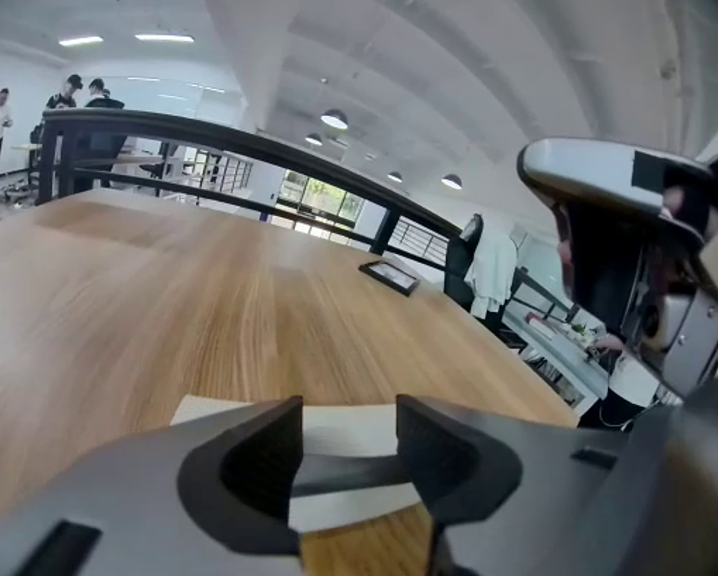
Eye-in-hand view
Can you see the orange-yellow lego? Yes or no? No.
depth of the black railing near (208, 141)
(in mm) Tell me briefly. The range from the camera to the black railing near (208, 141) is 526 mm.
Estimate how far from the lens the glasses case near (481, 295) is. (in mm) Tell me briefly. I can't spot any glasses case.
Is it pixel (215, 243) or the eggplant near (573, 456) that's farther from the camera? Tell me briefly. I can't find the eggplant in this picture.
